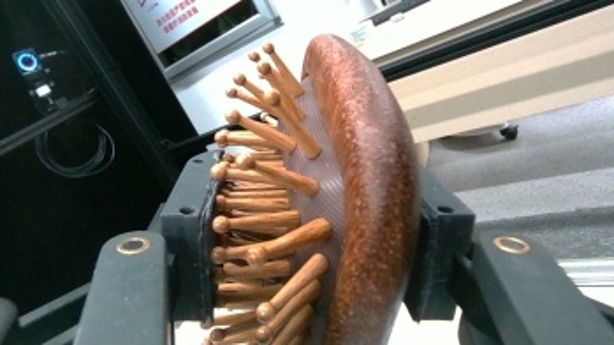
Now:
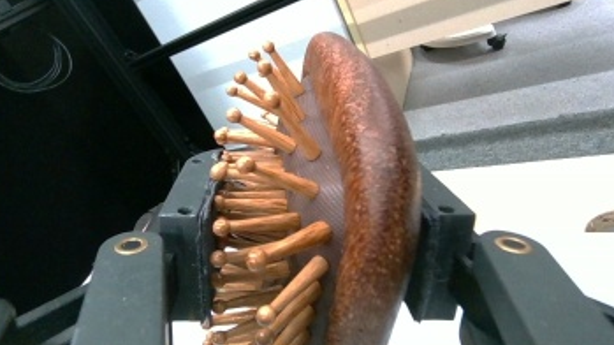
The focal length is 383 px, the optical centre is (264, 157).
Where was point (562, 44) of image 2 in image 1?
[572, 137]
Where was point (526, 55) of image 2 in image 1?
[539, 146]
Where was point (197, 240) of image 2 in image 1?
on the gripper
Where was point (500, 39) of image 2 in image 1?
[512, 130]
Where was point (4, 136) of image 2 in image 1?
[49, 217]
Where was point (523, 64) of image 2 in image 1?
[536, 155]
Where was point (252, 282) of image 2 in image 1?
moved
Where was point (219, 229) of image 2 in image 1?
moved
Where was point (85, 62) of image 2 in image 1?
[126, 149]
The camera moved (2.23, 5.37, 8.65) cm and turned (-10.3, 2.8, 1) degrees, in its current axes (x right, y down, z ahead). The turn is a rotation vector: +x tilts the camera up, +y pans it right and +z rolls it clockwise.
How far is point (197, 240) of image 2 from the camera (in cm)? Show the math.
In image 1: it moves with the camera, so can't triangulate
Depth by eye ~ 8.1 cm
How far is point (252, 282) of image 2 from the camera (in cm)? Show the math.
In image 1: it moved, so can't triangulate
Depth by eye ~ 8.8 cm
